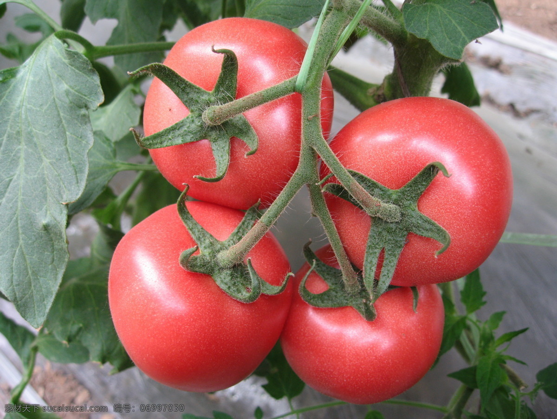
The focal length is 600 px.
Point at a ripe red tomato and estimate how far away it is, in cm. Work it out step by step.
Position in the image: (267, 120)
Endpoints: (222, 203), (250, 19)
Size in the image = √((250 - 222)² + (203 - 19)²) = 186 px
Actual size ≈ 7.7 cm
Depth = focal length · actual size / size in the image = 600 · 7.7 / 186 = 24.8 cm
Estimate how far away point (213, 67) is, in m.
0.246
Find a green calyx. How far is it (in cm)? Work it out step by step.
Position in the image: (393, 230)
Endpoints: (370, 302), (430, 163)
Size in the image = √((430 - 370)² + (302 - 163)²) = 151 px
Actual size ≈ 5.9 cm
Depth = focal length · actual size / size in the image = 600 · 5.9 / 151 = 23.4 cm
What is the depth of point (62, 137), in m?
0.250
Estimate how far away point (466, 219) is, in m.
0.232
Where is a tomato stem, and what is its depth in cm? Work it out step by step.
Position in the image: (247, 103)
Endpoints: (203, 120), (294, 84)
Size in the image = √((294 - 203)² + (120 - 84)²) = 98 px
Actual size ≈ 3.7 cm
Depth = focal length · actual size / size in the image = 600 · 3.7 / 98 = 22.7 cm
